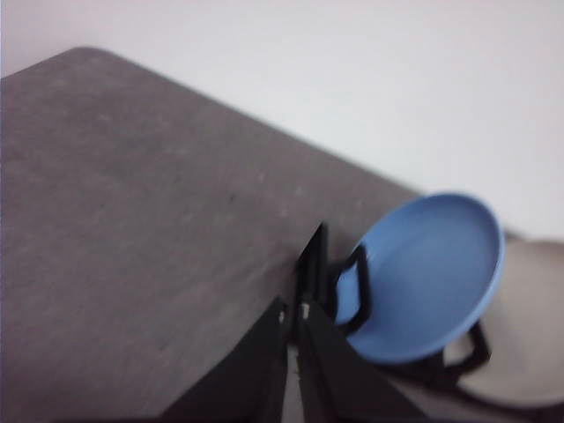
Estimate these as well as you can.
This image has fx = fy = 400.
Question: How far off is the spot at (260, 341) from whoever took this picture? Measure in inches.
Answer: 3.7 in

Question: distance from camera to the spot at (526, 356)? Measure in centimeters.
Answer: 42.1 cm

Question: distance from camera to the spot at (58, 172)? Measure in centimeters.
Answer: 46.1 cm

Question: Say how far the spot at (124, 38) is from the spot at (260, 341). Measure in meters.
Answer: 0.786 m

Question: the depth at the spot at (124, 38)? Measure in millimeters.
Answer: 734 mm

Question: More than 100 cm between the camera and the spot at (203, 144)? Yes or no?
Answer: no

